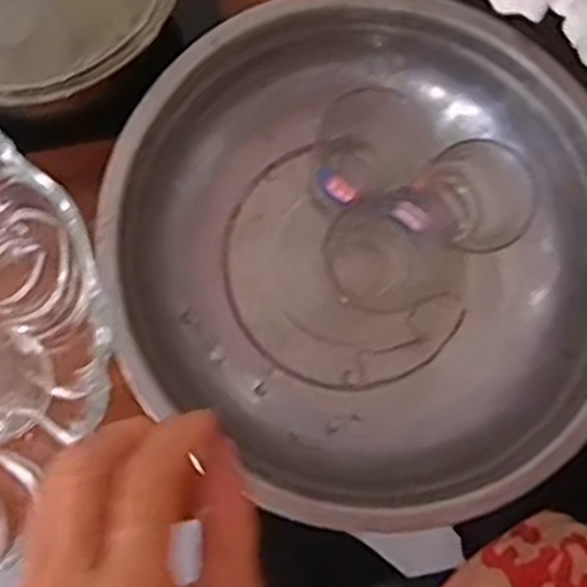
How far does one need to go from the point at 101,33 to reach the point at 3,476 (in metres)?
0.245

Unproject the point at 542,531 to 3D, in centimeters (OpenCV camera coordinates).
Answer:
(11.6, 11.2, 42.9)

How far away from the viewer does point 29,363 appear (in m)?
0.411

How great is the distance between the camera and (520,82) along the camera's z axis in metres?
0.445

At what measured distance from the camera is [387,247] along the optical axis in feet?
1.592

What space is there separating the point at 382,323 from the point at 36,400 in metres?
0.195

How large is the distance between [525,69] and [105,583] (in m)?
0.325

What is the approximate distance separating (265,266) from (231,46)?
0.415 ft

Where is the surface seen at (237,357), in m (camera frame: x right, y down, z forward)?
(-0.032, 0.034, 0.466)

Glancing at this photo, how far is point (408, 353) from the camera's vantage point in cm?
48.1

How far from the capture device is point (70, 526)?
10.35 inches

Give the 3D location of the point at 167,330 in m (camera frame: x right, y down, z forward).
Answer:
(-0.064, 0.018, 0.425)

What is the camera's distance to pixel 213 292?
0.469 m

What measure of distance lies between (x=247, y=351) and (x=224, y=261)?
2.03 inches

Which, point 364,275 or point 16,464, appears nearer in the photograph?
point 16,464

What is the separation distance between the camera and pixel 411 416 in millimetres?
467

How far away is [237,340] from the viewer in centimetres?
46.9

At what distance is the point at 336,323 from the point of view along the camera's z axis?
48.4 cm

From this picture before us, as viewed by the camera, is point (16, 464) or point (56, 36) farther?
point (56, 36)

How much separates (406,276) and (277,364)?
88 mm
